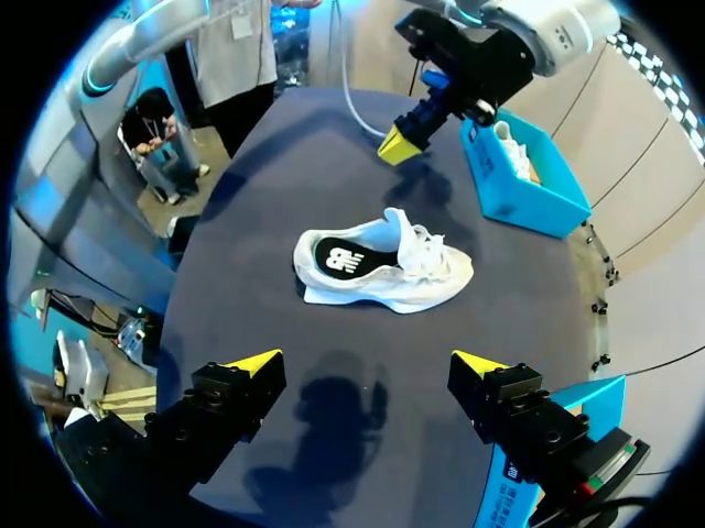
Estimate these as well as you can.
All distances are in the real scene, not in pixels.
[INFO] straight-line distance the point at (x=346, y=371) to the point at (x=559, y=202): 56 cm
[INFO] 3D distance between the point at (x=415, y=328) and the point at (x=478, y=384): 30 cm
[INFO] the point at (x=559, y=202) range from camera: 38 cm
